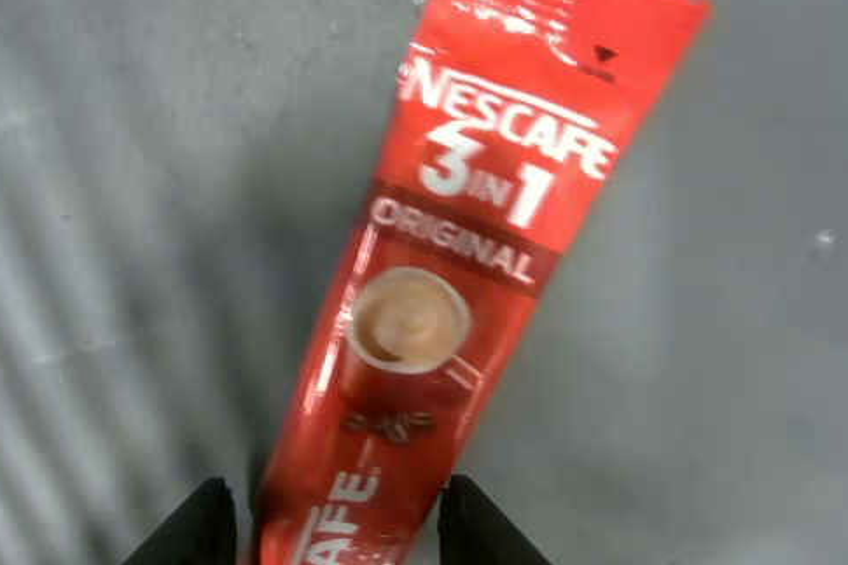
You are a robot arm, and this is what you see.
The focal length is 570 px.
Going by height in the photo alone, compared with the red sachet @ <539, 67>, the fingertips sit lower.
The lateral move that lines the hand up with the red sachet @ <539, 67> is 27 mm to the right.
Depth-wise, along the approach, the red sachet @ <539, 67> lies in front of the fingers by 11 mm.
